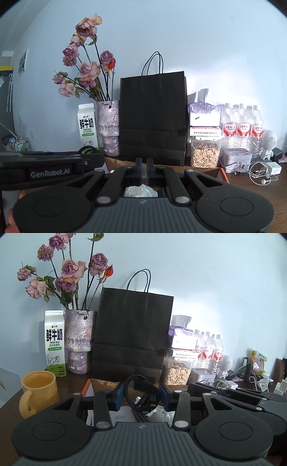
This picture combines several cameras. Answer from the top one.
what's the gap in depth from point [201, 119] to point [120, 123]
(in centimetres) No need to be exact. Don't use digits.
=> fifteen centimetres
From this vantage point, how far off is point [152, 97] (centimetres)? No need to be exact. Don't use digits.
=> forty-six centimetres
20 centimetres: is the floral metal tin at [236, 159] farther than that from the camera? True or false?
=> true
Say which is nearer to the lens: point [48, 66] or point [167, 84].
=> point [167, 84]
Is distance camera to point [30, 116] smaller than 300 centimetres? True or false?
=> true
Distance of point [136, 63] from the lens (centimetres)? No need to be exact. Don't use digits.
=> fifty-five centimetres
What's the length of the vector from the floral metal tin at [236, 159] to point [167, 84] (centimetres)? No need to be exact. Don't use digits.
=> thirty-four centimetres
